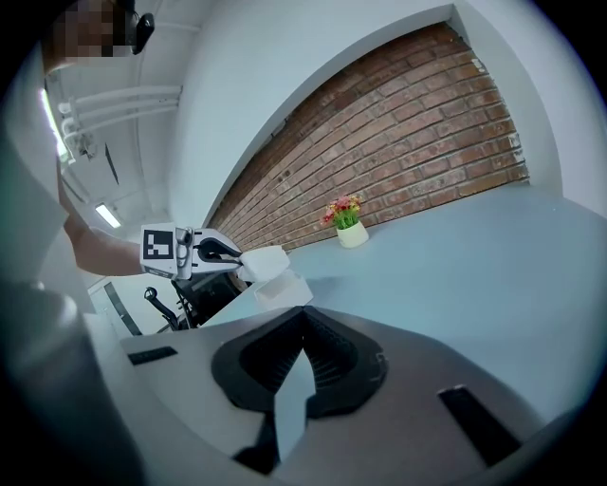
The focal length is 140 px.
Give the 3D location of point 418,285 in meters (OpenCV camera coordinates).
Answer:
(0.206, 0.082, 0.212)

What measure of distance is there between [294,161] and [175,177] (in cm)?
213.5

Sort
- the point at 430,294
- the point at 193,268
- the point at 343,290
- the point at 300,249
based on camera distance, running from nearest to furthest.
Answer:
the point at 430,294, the point at 193,268, the point at 343,290, the point at 300,249

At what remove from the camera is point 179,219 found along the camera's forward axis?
8.013 ft

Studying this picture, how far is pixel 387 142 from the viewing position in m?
0.450

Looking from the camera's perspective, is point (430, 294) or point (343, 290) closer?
point (430, 294)

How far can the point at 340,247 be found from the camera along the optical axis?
0.590 metres

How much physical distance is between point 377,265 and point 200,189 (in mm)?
1616

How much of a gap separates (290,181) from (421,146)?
646mm

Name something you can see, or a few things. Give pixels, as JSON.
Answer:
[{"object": "white container", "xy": [281, 289]}]

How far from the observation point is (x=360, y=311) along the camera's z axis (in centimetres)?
23.3

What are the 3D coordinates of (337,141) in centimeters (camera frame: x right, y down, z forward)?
(14.6, -43.1, 55.5)

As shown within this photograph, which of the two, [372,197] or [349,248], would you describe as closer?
[349,248]

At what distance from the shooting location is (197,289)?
1.068 metres

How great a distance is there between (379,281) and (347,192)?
47.2 cm

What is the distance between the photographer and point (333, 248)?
61.9cm

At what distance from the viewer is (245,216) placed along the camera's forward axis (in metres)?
1.189

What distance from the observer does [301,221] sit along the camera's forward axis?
2.840 feet
